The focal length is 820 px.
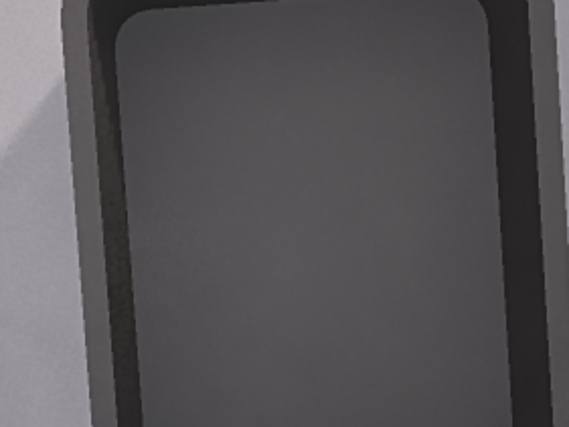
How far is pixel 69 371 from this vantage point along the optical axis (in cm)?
16.7

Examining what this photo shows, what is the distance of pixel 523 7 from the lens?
144mm

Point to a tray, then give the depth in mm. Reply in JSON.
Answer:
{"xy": [324, 276], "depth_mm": 165}

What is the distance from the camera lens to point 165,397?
164 mm

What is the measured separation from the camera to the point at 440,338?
0.17 meters
